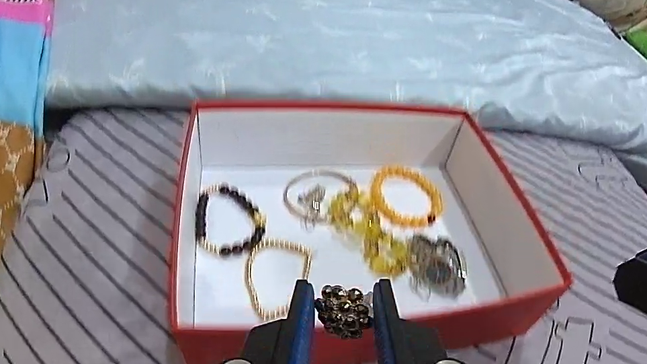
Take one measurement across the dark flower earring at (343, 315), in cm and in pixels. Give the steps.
Actual size ≈ 1.7 cm
Edges: (343, 288), (343, 339)
Size in pixels = 339 − 288 = 51 px
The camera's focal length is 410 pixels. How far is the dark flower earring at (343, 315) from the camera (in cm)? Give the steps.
Distance = focal length × actual size ÷ size in pixels = 410 × 1.7 ÷ 51 = 13.7 cm
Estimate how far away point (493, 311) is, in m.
0.211
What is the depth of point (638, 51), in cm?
91.9
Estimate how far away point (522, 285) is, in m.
0.269
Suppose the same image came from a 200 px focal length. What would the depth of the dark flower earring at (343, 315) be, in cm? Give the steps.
Distance = focal length × actual size ÷ size in pixels = 200 × 1.7 ÷ 51 = 6.7 cm
